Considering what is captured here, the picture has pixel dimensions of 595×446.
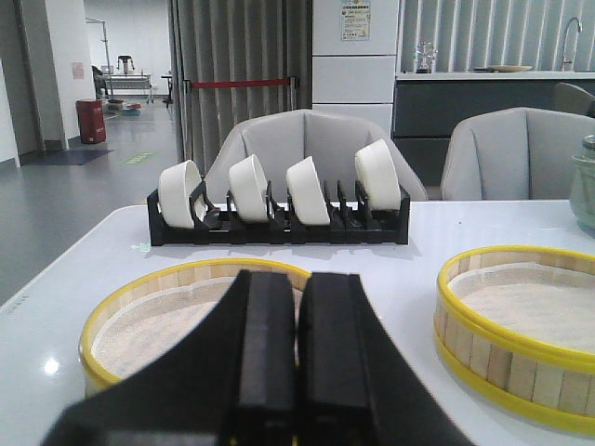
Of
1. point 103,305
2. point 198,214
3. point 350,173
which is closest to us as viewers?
point 103,305

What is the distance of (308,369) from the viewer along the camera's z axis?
0.081 meters

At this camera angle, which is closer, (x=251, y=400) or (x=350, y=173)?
(x=251, y=400)

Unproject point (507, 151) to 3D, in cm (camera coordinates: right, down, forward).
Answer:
(50.1, -12.1, 110.1)

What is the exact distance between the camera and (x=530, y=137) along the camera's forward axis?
1.117m

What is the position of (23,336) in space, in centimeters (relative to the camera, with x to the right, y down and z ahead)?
(-28.8, 14.1, 48.2)

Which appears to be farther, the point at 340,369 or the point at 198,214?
the point at 198,214

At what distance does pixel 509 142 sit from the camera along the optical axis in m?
1.109

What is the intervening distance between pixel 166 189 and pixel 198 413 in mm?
664

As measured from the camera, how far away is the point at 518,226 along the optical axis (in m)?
0.800

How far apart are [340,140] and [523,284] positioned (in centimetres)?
61.6

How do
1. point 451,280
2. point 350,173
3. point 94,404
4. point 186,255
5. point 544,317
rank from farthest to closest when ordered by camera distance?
point 350,173 > point 186,255 > point 451,280 > point 544,317 > point 94,404

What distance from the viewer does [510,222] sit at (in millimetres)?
816

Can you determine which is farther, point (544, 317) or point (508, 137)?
point (508, 137)

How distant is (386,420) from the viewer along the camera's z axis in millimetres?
69

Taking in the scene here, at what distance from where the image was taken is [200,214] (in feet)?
2.550

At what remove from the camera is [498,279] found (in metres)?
0.525

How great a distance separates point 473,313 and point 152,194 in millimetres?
508

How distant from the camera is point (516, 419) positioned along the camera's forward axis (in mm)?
367

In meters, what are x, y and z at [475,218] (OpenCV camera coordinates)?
(0.324, 0.030, 0.838)

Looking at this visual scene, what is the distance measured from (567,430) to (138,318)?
0.383 metres

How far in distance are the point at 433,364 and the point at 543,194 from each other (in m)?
0.791

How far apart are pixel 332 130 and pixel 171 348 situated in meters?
1.020
